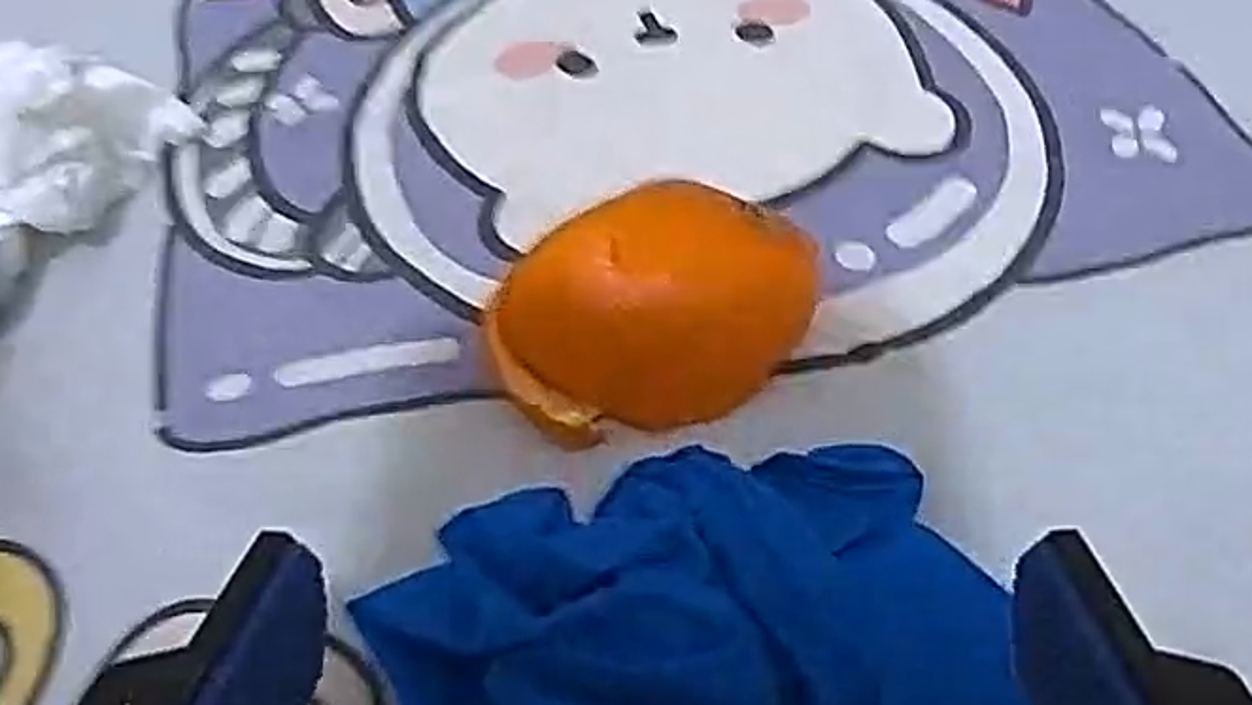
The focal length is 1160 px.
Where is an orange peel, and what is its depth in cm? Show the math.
Position in the image: (650, 326)
Edges: (506, 398), (799, 229)
Apparent size = sqrt((799 - 506)^2 + (398 - 229)^2) = 338 px
Physical size: about 5.8 cm
Depth = focal length * physical size / apparent size = 1160 * 5.8 / 338 = 19.9 cm
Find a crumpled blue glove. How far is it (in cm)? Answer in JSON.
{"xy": [690, 679], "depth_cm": 12.7}
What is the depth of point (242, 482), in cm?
18.5
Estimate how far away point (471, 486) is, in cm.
18.4
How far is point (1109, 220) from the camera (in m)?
0.23
